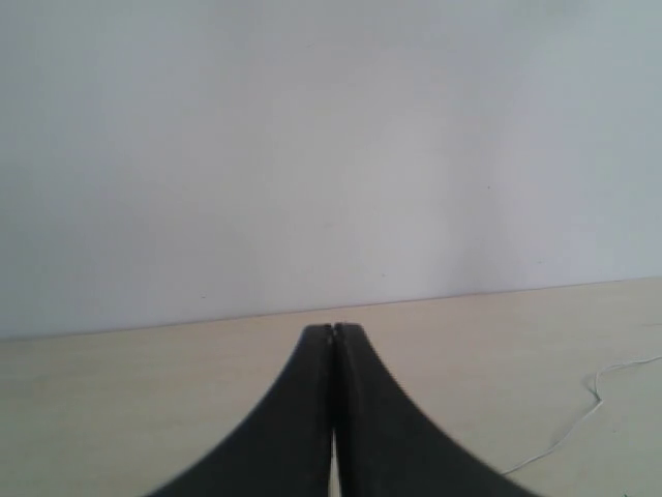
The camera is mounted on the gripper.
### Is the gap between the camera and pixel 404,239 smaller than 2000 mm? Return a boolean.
true

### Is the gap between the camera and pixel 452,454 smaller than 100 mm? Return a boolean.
true

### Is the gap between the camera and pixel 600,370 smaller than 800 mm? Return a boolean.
true

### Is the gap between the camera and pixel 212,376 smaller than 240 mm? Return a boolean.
false

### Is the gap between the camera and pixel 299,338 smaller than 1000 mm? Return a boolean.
true

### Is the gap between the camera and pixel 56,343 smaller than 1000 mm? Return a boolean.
true

